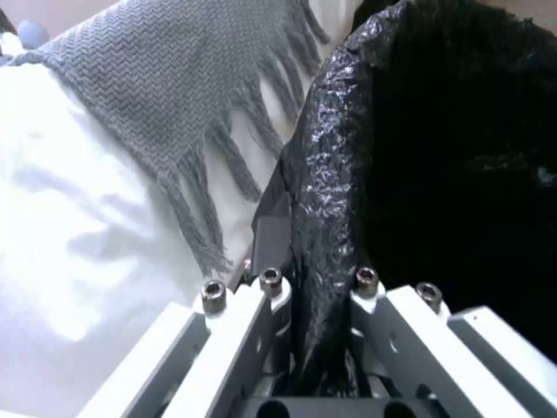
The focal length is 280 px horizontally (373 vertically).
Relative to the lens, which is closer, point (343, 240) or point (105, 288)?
point (343, 240)

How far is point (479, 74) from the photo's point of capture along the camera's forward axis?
15.2 centimetres

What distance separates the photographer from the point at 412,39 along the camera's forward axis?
13.5 cm

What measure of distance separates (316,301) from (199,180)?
0.230 metres

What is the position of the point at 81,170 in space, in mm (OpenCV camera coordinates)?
(-163, -25, 232)

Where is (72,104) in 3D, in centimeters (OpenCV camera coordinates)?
(-17.8, -6.9, 24.1)

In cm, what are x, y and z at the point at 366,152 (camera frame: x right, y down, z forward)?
(3.5, -1.8, 11.4)

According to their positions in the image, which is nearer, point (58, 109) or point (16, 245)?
point (16, 245)

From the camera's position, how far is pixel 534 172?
0.170 meters

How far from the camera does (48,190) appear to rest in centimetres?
21.7

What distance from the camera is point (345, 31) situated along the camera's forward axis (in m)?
0.662

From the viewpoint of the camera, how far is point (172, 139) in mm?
288

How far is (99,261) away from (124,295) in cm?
2.8

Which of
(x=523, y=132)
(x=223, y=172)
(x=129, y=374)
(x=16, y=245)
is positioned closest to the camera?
(x=129, y=374)

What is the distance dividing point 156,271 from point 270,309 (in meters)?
0.195

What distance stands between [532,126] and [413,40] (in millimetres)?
87

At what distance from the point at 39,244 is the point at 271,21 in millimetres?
374

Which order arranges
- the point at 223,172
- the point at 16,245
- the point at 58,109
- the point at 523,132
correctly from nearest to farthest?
the point at 523,132 < the point at 16,245 < the point at 58,109 < the point at 223,172

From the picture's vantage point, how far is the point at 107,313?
22.1 centimetres

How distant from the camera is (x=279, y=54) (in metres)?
0.435

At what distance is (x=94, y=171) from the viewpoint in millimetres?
237

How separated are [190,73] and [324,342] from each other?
295 millimetres

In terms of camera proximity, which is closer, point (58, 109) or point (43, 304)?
point (43, 304)
